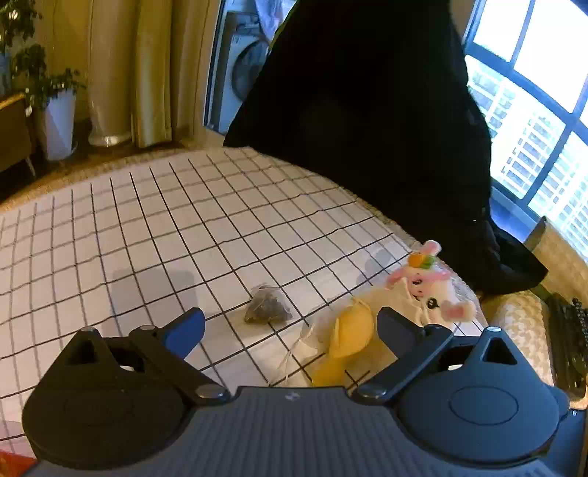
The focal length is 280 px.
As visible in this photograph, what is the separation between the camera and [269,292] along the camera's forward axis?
30.1 centimetres

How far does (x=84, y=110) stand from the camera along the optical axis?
115.6cm

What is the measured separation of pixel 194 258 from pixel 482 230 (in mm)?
661

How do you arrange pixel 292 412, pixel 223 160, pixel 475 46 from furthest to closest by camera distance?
1. pixel 475 46
2. pixel 223 160
3. pixel 292 412

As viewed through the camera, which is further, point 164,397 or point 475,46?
point 475,46

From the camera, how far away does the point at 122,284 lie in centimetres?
27.5

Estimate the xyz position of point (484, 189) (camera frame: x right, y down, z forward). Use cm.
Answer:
(47.5, -13.7, 54.8)

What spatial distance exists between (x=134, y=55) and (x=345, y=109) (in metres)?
1.23

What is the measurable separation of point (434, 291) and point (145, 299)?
31.2 cm

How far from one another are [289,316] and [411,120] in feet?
1.56

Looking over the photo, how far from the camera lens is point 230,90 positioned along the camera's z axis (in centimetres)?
145.6

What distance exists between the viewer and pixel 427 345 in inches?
3.09

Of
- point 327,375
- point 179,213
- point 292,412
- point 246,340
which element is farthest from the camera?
point 179,213

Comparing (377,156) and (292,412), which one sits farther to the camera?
(377,156)

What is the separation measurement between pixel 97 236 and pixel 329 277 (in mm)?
322

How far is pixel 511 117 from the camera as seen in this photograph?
1539 mm

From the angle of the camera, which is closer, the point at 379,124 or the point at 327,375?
the point at 327,375

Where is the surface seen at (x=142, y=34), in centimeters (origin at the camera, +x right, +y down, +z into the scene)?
(-70.4, -99.4, 86.9)

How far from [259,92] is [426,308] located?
0.60 m

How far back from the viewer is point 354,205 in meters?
0.48

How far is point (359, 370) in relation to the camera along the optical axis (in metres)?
0.27

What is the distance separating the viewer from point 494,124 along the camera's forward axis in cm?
167.1

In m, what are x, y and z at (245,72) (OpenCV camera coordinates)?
(-0.284, -1.061, 1.443)
